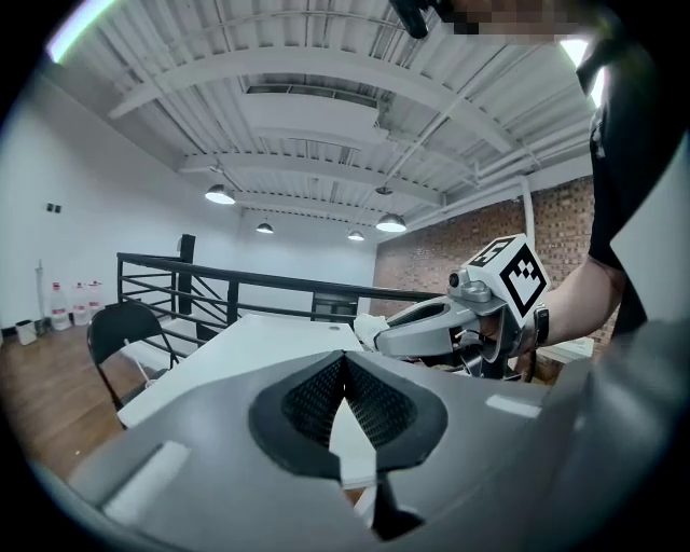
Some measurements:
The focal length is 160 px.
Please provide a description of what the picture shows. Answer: A wide-angle view from a gripper shows a person holding another gripper device with black-and-white markers over a white table, in a room with a black railing and a brick wall.
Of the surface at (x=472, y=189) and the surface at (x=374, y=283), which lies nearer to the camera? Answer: Between the surface at (x=472, y=189) and the surface at (x=374, y=283), the one that comes first in depth is the surface at (x=472, y=189).
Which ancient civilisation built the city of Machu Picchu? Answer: The Inca civilisation
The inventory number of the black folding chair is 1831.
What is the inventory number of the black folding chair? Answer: The inventory number of the black folding chair is 1831.
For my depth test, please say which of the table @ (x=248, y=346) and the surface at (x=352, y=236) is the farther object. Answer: Of the table @ (x=248, y=346) and the surface at (x=352, y=236), the camera is farther from the surface at (x=352, y=236).
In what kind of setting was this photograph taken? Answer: An indoor room with a wooden floor
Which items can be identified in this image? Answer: Gripper, table, folding chair, bottles, railing, lamps, person's arm
